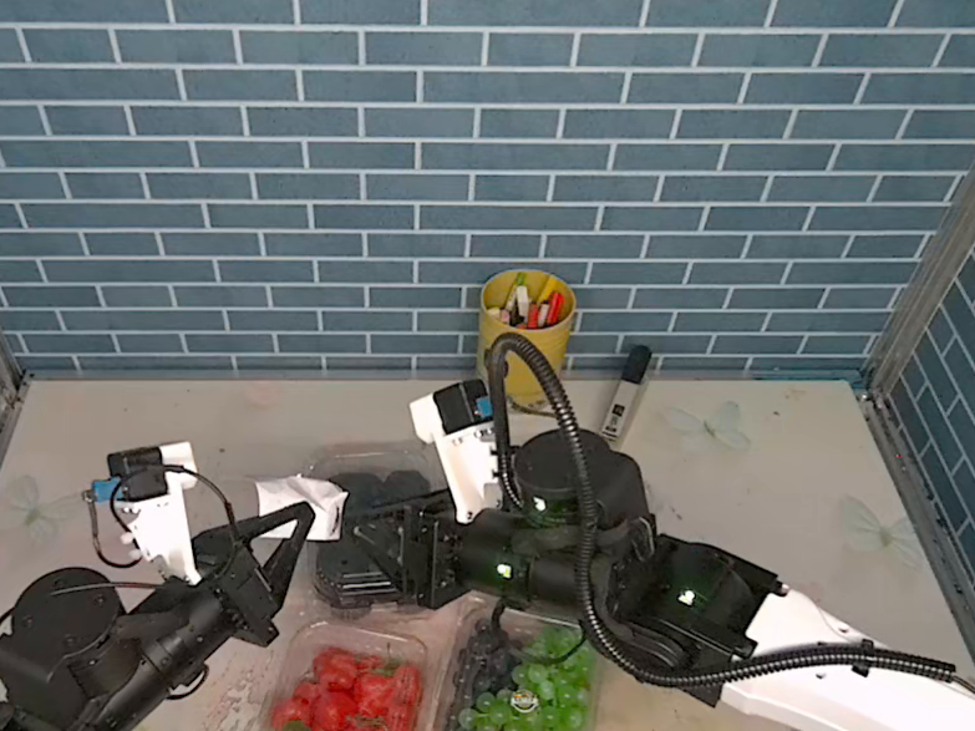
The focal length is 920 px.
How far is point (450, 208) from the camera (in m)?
1.07
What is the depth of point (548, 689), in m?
0.86
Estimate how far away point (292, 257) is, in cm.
113.1
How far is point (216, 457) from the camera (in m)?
1.15
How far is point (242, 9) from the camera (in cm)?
89.4
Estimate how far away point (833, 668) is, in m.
0.48
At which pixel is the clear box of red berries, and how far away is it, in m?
(346, 707), 0.871 m
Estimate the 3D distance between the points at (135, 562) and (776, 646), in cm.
38.4
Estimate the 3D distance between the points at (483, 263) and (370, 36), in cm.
31.1
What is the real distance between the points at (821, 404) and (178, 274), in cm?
86.2
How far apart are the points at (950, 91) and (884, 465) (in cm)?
44.3
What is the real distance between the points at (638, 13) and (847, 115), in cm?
26.7
